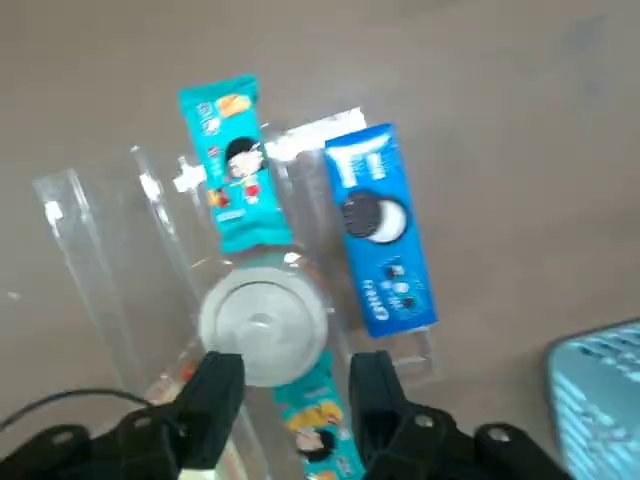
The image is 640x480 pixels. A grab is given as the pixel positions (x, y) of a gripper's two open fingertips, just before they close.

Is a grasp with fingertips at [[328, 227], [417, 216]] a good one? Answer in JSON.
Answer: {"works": true}

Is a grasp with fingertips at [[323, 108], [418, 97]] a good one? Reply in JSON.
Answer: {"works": false, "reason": "misses"}

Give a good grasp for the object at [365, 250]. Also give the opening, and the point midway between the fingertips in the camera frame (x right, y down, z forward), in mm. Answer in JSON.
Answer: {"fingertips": [[330, 242], [420, 220]], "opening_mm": 84, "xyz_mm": [48, -11, 354]}

